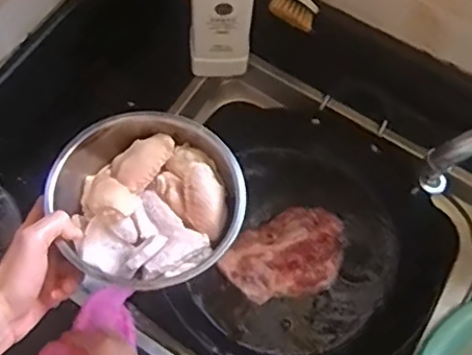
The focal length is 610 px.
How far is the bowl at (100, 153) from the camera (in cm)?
55.7
